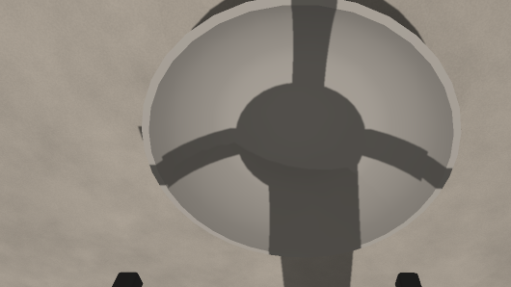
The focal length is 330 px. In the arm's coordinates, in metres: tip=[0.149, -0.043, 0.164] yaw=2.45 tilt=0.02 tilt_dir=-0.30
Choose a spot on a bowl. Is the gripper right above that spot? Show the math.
Bowl: pixel (301, 126)
Going straight down, the gripper lands at: (283, 134)
Offset right in the image ≈ 0.009 m
Offset up in the image ≈ 0.005 m
Image right, in the arm's axes = (cos(yaw), sin(yaw)) = (cos(2.45), sin(2.45)) = (-0.770, 0.638)
Image up, in the arm's axes = (-sin(yaw), cos(yaw)) = (-0.638, -0.770)
Move = offset right * image right + offset up * image up = 0.009 * (-0.770, 0.638) + 0.005 * (-0.638, -0.770) = (-0.010, 0.002) m
Goal = tip + move = (0.149, -0.043) + (-0.010, 0.002) = (0.139, -0.041) m
Length of the move = sqrt((-0.010)^2 + 0.002^2) = 0.010 m
Lined up (within 0.02 m)? 0.010 < 0.02, so yes
